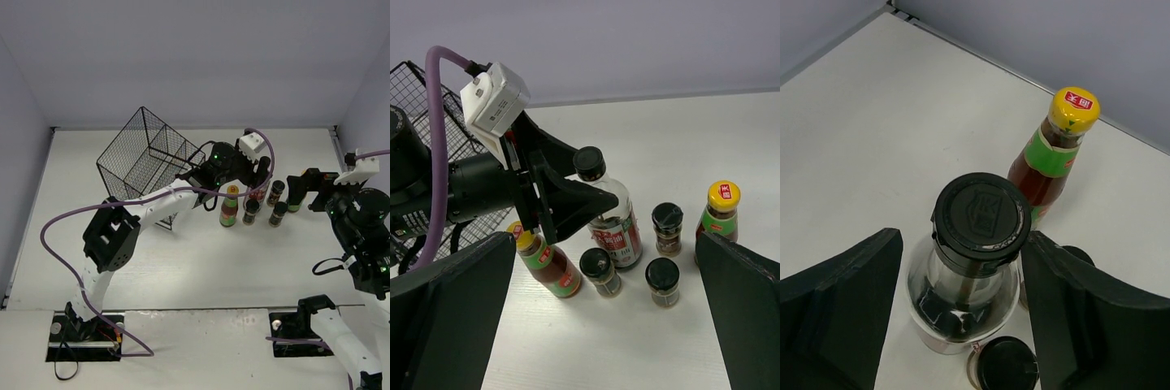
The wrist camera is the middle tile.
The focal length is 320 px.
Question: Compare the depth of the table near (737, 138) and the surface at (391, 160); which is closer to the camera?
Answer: surface at (391, 160)

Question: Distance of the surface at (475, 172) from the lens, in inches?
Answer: 10.9

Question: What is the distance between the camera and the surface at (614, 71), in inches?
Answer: 27.1

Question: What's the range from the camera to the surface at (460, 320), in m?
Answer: 0.100

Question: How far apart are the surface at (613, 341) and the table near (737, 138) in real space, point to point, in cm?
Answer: 41.8

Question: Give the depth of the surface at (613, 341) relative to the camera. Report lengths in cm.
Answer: 45.2

